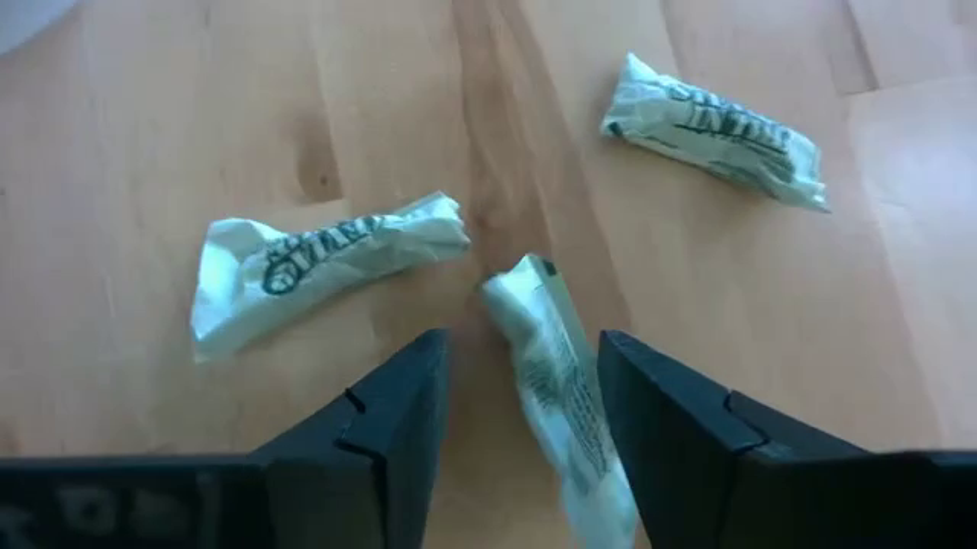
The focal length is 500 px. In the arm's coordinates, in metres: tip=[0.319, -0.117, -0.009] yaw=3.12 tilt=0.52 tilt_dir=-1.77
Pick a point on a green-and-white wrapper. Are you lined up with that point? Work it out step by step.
Green-and-white wrapper: pixel (524, 295)
Where the gripper would land: (532, 357)
Error right in the image ≈ -0.003 m
Error up in the image ≈ 0.013 m
Image right, in the arm's axes = (cos(yaw), sin(yaw)) = (cos(3.12), sin(3.12)) = (-1.000, 0.022)
Image up, in the arm's axes = (-sin(yaw), cos(yaw)) = (-0.022, -1.000)
Move = error right · image right + error up · image up = -0.003 · (-1.000, 0.022) + 0.013 · (-0.022, -1.000) = (0.003, -0.013) m
Target = tip + move = (0.319, -0.117) + (0.003, -0.013) = (0.322, -0.130) m
Length of the move = √(0.003² + (-0.013)²) = 0.013 m
Lined up (within 0.02 m)? 0.013 < 0.02, so yes
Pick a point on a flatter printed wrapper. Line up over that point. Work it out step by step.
Flatter printed wrapper: pixel (272, 272)
Where the gripper would land: (532, 357)
Error right in the image ≈ -0.053 m
Error up in the image ≈ 0.016 m
Image right, in the arm's axes = (cos(yaw), sin(yaw)) = (cos(3.12), sin(3.12)) = (-1.000, 0.022)
Image up, in the arm's axes = (-sin(yaw), cos(yaw)) = (-0.022, -1.000)
Move = error right · image right + error up · image up = -0.053 · (-1.000, 0.022) + 0.016 · (-0.022, -1.000) = (0.053, -0.017) m
Target = tip + move = (0.319, -0.117) + (0.053, -0.017) = (0.372, -0.134) m
Length of the move = √(0.053² + (-0.017)²) = 0.056 m
Lined up before the move (within 0.02 m)? 0.056 ≥ 0.02, so no
